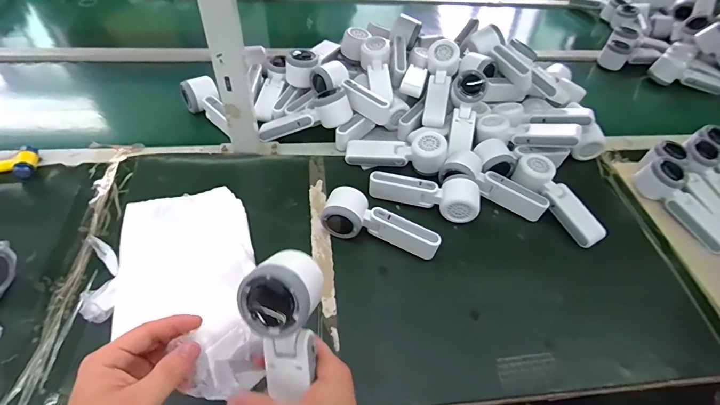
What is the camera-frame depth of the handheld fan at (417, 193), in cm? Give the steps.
Edge pixels: (369, 193), (480, 201)
Physical size across the view ≈ 17.4 cm
Apparent size = √((480 - 369)² + (201 - 193)²) = 111 px
Focal length ≈ 390 px
Distance from the camera = focal length × physical size / apparent size = 390 × 17.4 / 111 = 61.1 cm
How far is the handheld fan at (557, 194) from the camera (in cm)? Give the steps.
Edge pixels: (519, 158), (602, 239)
Physical size across the view ≈ 18.4 cm
Apparent size = √((602 - 519)² + (239 - 158)²) = 116 px
Distance from the camera = focal length × physical size / apparent size = 390 × 18.4 / 116 = 61.9 cm
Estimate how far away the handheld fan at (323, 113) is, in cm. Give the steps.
Edge pixels: (262, 141), (346, 96)
Physical size across the view ≈ 16.6 cm
Apparent size = √((346 - 262)² + (141 - 96)²) = 95 px
Distance from the camera = focal length × physical size / apparent size = 390 × 16.6 / 95 = 68.1 cm
